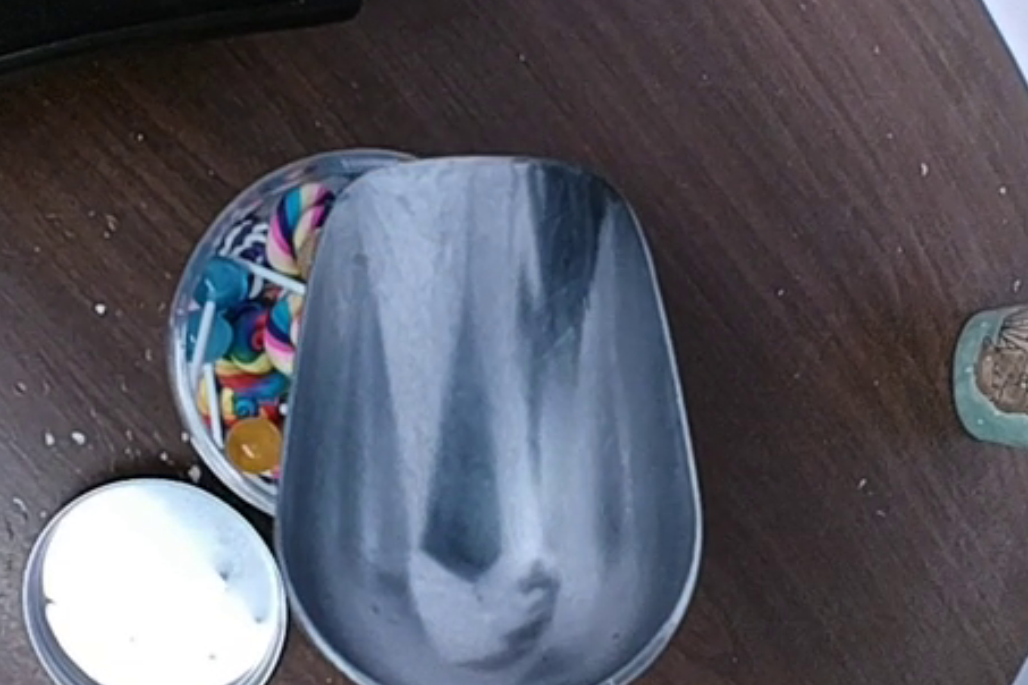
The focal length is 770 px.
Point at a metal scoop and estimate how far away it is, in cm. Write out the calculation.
Pixel: (493, 511)
Opposite edges: (277, 526), (700, 526)
Size in the image = 700 - 277 = 423 px
True size ≈ 6.0 cm
Depth = focal length * true size / size in the image = 770 * 6.0 / 423 = 10.9 cm
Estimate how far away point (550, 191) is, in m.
0.132
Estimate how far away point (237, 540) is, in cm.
23.6
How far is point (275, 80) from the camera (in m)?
0.246
